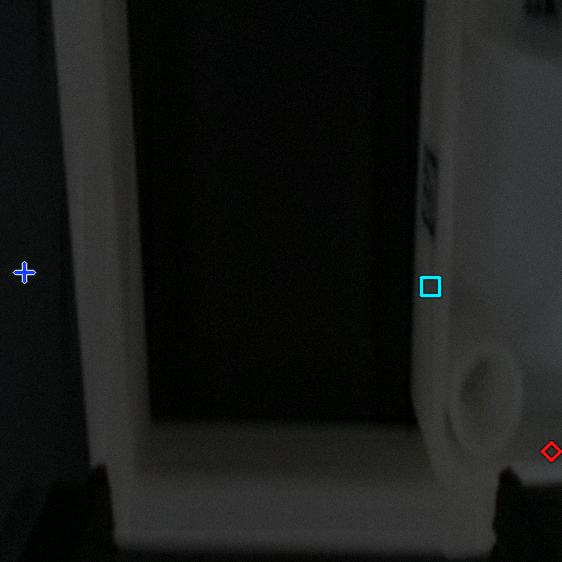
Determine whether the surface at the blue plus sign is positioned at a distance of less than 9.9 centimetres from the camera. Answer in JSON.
{"result": false}
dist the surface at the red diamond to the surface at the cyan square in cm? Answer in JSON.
{"result_cm": 7.9}
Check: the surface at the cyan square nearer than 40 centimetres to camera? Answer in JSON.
{"result": true}
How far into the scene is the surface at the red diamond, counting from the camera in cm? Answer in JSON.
{"result_cm": 22.5}
